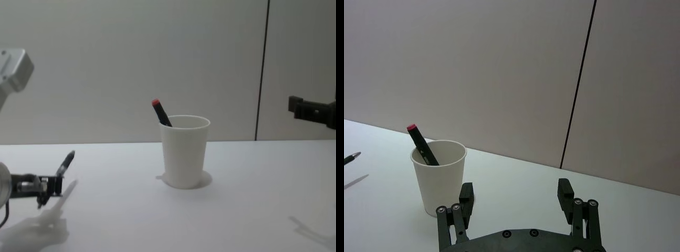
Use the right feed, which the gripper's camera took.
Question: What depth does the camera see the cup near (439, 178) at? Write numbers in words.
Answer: three hundred nine millimetres

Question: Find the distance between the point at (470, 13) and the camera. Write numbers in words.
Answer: four hundred fifty-four millimetres

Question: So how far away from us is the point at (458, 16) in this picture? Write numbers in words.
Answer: four hundred sixty-four millimetres

